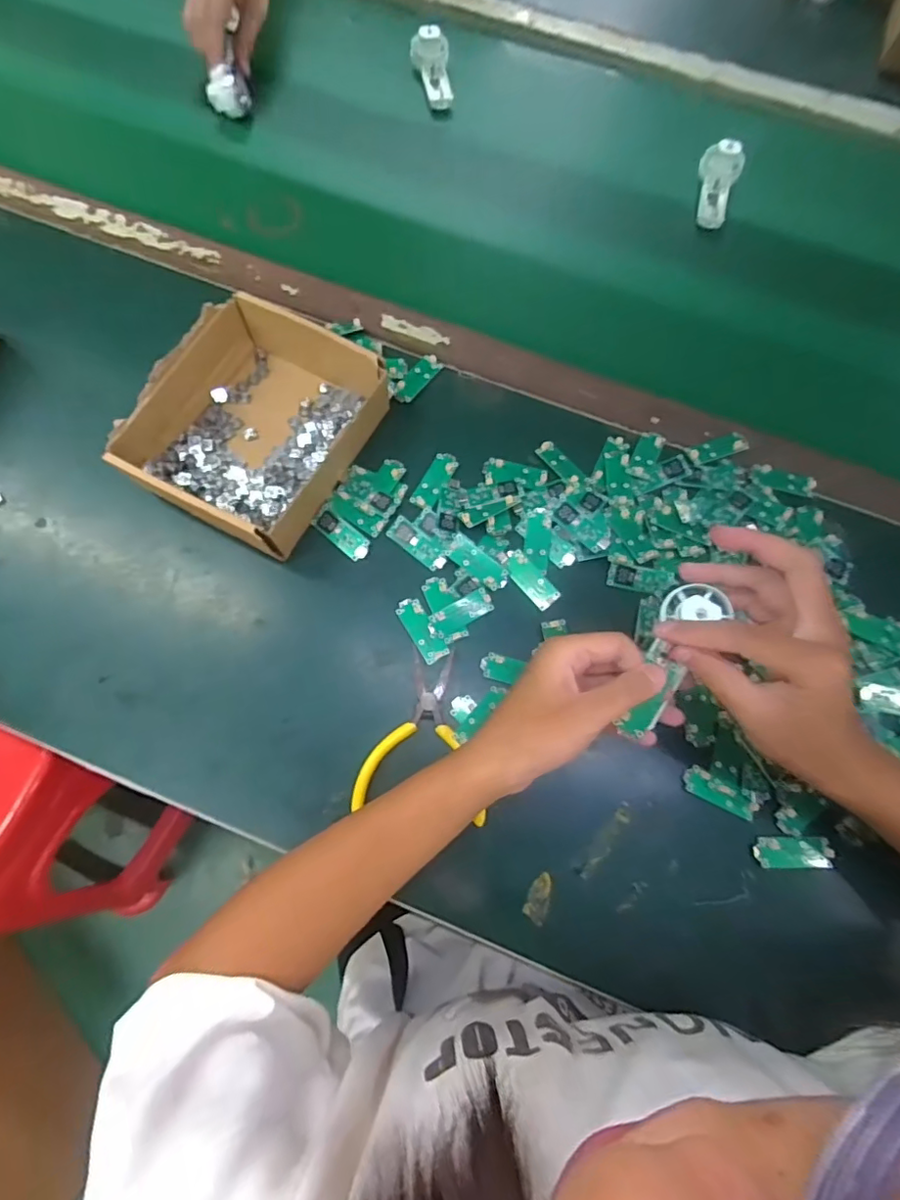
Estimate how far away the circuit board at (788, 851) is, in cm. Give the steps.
Endpoints: (752, 853), (834, 853)
Real span: about 5.5 cm
Apparent span = 834 - 752 = 82 px
Focal length: about 550 px
Distance from the camera = focal length * real span / apparent span = 550 * 5.5 / 82 = 36.9 cm
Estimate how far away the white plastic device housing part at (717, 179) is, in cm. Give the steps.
Endpoints: (731, 138), (699, 229)
Real span: about 9.2 cm
Apparent span = sqrt((731 - 699)^2 + (229 - 138)^2) = 96 px
Distance from the camera = focal length * real span / apparent span = 550 * 9.2 / 96 = 52.7 cm
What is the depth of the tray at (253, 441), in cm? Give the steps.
Endpoints: (319, 324), (189, 515)
Real span: about 17.8 cm
Apparent span = sqrt((319 - 189)^2 + (515 - 324)^2) = 231 px
Distance from the camera = focal length * real span / apparent span = 550 * 17.8 / 231 = 42.4 cm
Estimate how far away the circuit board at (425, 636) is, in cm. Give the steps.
Endpoints: (402, 600), (440, 660)
Real span: about 5.3 cm
Apparent span = sqrt((440 - 402)^2 + (660 - 600)^2) = 71 px
Distance from the camera = focal length * real span / apparent span = 550 * 5.3 / 71 = 41.1 cm
